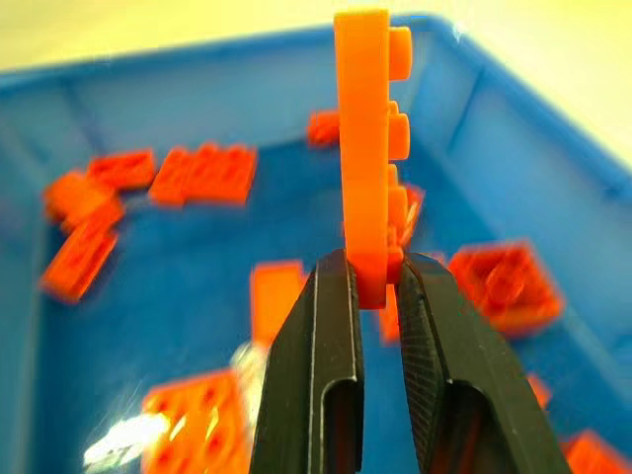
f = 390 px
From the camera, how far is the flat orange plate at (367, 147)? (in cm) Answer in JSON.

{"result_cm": 8.1}

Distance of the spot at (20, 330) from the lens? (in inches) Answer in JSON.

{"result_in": 6.1}

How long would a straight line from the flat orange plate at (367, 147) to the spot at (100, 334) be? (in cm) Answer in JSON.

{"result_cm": 14.6}

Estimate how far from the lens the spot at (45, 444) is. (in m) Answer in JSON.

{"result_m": 0.139}

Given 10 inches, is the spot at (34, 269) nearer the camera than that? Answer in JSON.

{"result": true}

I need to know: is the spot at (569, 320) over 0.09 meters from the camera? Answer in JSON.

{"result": true}

